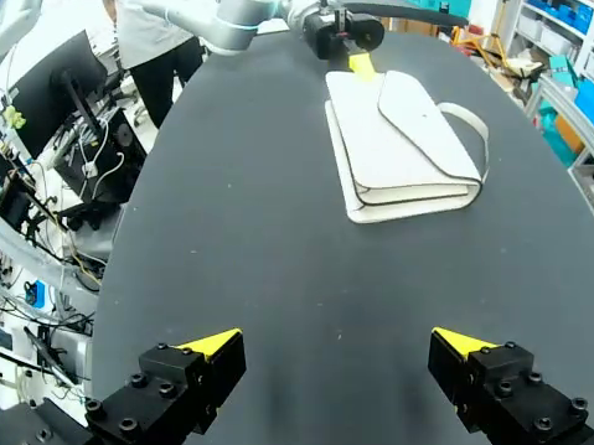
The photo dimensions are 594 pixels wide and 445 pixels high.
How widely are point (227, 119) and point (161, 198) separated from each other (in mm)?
160

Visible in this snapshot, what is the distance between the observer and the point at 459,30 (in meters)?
2.175

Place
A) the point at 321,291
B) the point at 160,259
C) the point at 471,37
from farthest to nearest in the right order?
the point at 471,37 > the point at 160,259 > the point at 321,291

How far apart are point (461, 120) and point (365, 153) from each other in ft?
0.791

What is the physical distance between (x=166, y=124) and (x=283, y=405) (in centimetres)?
45.3

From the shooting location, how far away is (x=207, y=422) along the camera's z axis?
0.073m

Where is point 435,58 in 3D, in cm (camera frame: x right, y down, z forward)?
(31.4, -40.4, 47.7)

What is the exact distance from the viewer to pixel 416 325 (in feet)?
0.616

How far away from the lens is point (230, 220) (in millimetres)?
269

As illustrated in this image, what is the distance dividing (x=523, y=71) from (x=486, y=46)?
47.92 inches

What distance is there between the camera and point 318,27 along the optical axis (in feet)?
1.040

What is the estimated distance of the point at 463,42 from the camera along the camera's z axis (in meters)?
2.243

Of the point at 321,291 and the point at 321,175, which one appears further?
the point at 321,175

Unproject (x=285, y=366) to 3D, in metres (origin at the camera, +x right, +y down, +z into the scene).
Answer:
(-0.012, 0.112, 0.185)

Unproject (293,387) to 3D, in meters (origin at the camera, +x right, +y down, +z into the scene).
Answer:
(-0.007, 0.127, 0.175)

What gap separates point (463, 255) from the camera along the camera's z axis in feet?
0.701

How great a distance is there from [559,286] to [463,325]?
147 mm

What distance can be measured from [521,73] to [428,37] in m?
2.095

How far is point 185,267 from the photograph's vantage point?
245mm

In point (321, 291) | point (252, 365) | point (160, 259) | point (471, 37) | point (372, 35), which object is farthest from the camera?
point (471, 37)

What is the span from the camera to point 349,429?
5.90 inches

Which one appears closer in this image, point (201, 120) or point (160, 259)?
point (160, 259)

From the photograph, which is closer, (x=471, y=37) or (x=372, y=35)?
(x=372, y=35)
